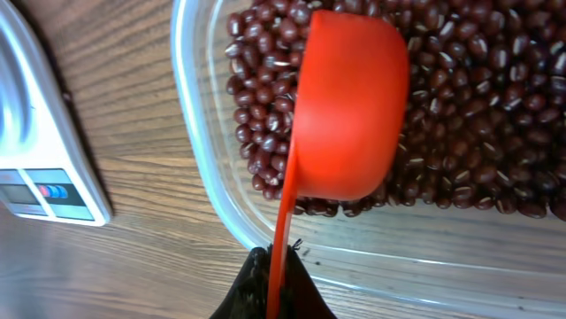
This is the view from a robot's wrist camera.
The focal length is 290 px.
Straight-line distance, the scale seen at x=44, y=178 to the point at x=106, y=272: 0.124m.
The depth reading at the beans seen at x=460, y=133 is 0.103m.
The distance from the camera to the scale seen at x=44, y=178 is 0.254m.
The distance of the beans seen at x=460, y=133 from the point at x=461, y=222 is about 0.066m.
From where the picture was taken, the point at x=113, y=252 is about 0.291m away.
